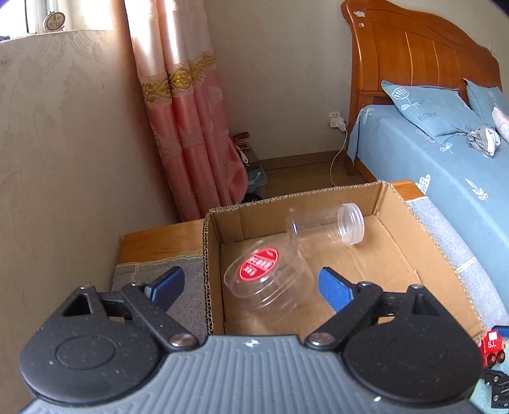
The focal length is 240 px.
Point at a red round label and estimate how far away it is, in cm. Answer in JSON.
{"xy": [258, 265], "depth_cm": 24.0}
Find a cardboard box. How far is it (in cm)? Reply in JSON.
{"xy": [396, 255], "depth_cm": 27.2}
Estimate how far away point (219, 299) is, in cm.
24.3
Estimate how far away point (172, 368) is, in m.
0.047
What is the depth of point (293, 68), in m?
1.050
